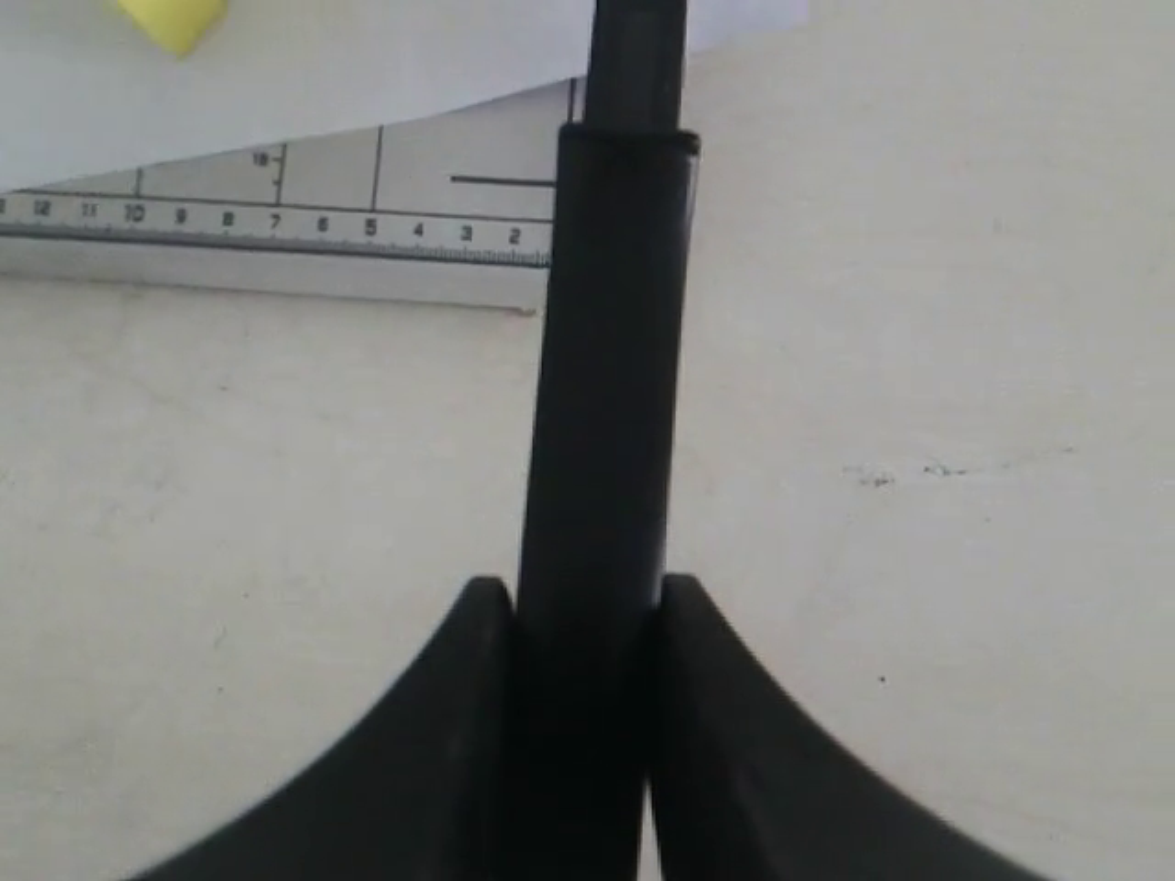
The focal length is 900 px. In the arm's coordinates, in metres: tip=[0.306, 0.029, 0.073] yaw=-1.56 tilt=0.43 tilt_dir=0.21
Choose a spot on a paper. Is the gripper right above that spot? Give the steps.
Paper: at (96, 101)
Going straight down, the gripper lands at: (578, 648)
Gap right in the picture: about -0.110 m
Gap up in the picture: about 0.101 m
Picture right, in the arm's axes = (cos(yaw), sin(yaw)) = (cos(-1.56), sin(-1.56)) = (0.011, -1.000)
Picture up, in the arm's axes = (-sin(yaw), cos(yaw)) = (1.000, 0.011)
Move = gap right * picture right + gap up * picture up = -0.110 * (0.011, -1.000) + 0.101 * (1.000, 0.011) = (0.100, 0.111) m
Goal = tip + move = (0.306, 0.029) + (0.100, 0.111) = (0.406, 0.140) m
Distance to move = sqrt(0.100^2 + 0.111^2) = 0.149 m
Lined up (within 0.02 m)? 0.149 >= 0.02, so no
